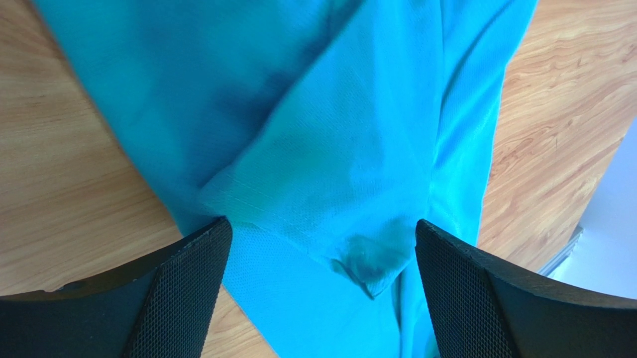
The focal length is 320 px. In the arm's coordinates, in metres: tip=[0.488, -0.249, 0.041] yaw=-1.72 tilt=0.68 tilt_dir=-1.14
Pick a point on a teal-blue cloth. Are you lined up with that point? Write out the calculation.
Teal-blue cloth: at (299, 112)
Going straight down, the gripper lands at: (305, 208)
Error right in the image: about 0.001 m
Error up in the image: about 0.048 m
Image right, in the arm's axes = (cos(yaw), sin(yaw)) = (cos(-1.72), sin(-1.72)) = (-0.149, -0.989)
Image up, in the arm's axes = (-sin(yaw), cos(yaw)) = (0.989, -0.149)
Move = error right * image right + error up * image up = 0.001 * (-0.149, -0.989) + 0.048 * (0.989, -0.149) = (0.047, -0.008) m
Goal = tip + move = (0.488, -0.249) + (0.047, -0.008) = (0.535, -0.257) m
Distance to move = sqrt(0.047^2 + (-0.008)^2) = 0.048 m
Lined up (within 0.02 m)? 0.048 >= 0.02, so no
